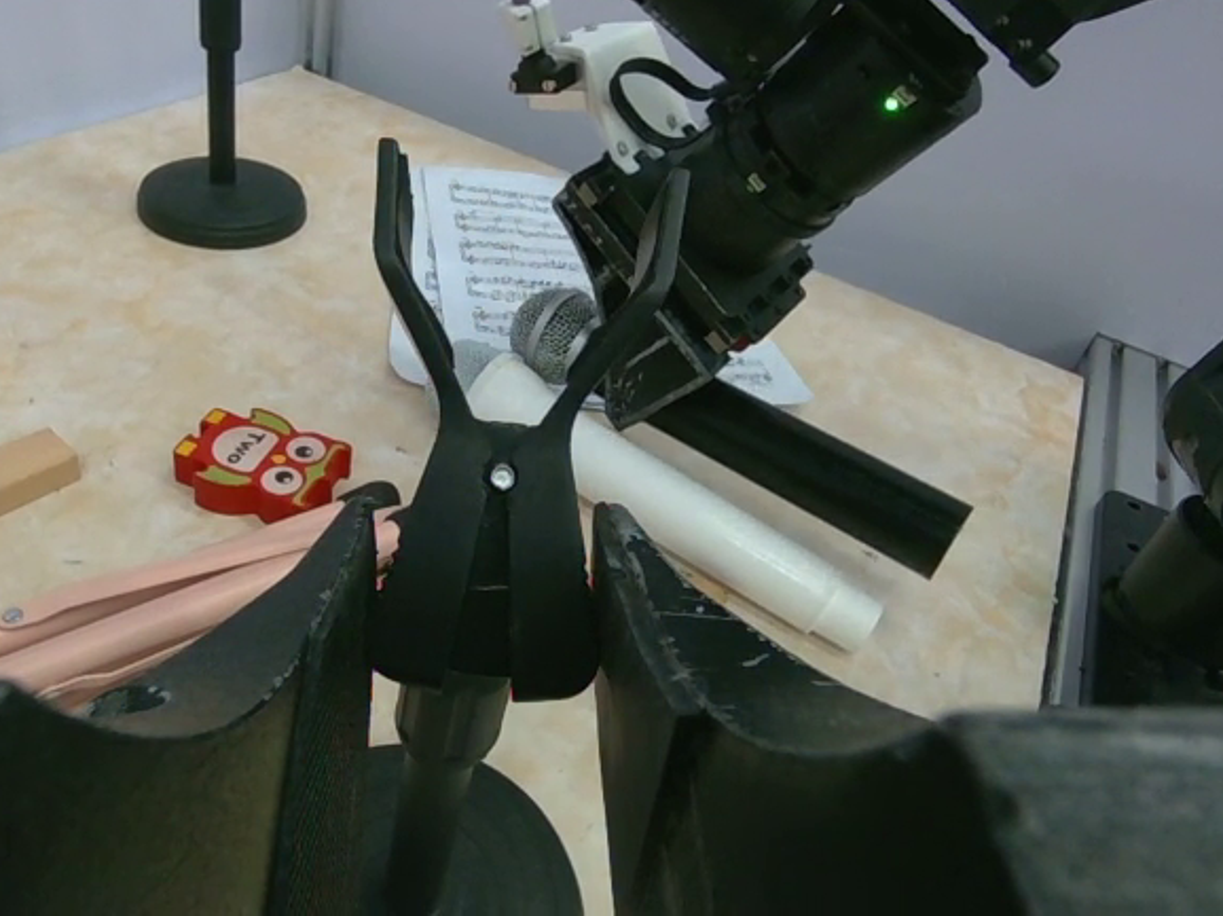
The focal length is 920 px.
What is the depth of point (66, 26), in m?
0.68
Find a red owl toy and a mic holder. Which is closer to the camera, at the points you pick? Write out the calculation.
Red owl toy: at (261, 470), depth ≈ 40.3 cm
Mic holder: at (223, 202), depth ≈ 59.6 cm
Compare the depths: 40.3 < 59.6
Closer to the camera: red owl toy
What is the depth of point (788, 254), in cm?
39.2
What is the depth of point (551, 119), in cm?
81.3
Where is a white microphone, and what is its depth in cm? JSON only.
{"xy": [771, 572], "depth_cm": 39.2}
